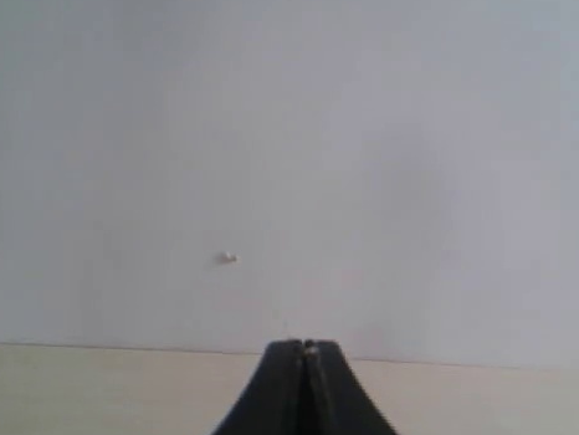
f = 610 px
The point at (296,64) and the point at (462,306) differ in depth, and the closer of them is the point at (296,64).
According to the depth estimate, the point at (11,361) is 65.3 centimetres from the camera.
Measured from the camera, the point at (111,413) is 60.3 centimetres away.
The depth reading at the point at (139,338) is 70.7 centimetres.
